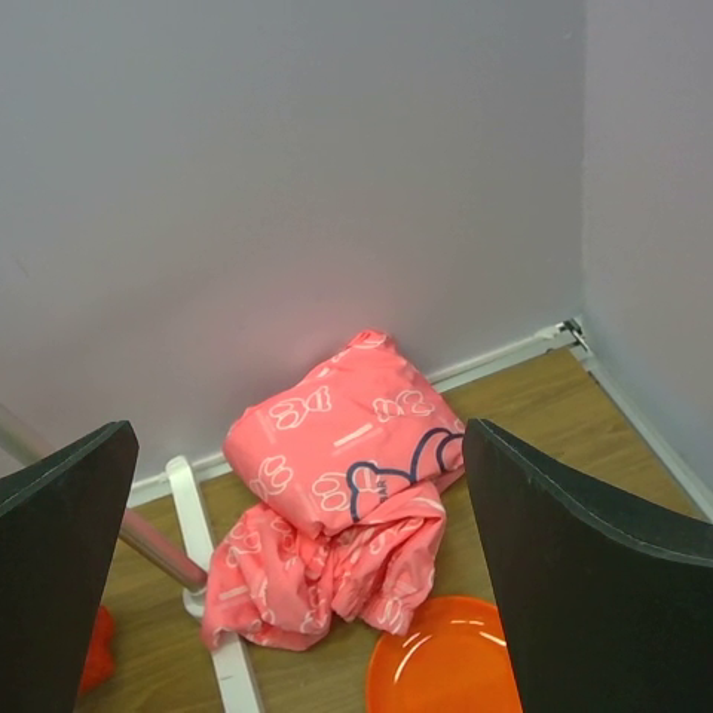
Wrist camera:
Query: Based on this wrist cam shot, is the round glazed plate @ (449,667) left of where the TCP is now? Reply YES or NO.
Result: NO.
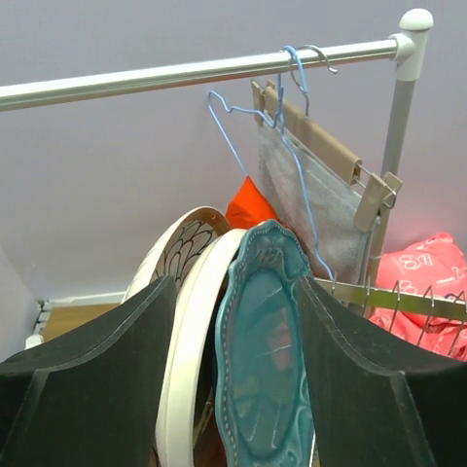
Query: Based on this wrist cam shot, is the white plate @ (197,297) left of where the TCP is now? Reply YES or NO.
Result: YES.
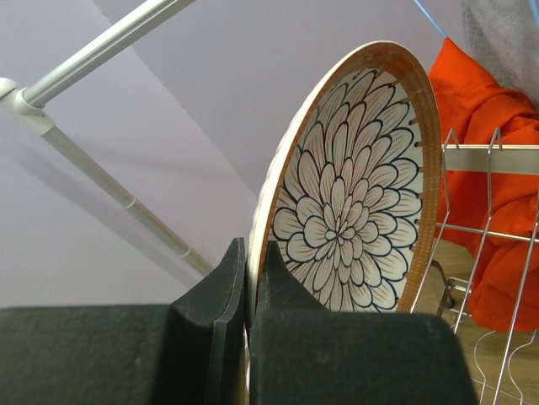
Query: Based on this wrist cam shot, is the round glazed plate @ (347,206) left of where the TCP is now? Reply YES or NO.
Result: NO.
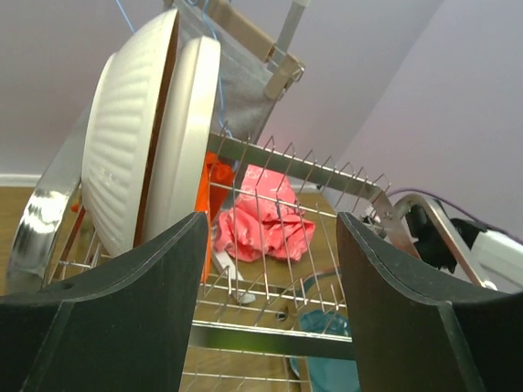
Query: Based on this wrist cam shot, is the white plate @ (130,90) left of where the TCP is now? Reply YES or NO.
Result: YES.
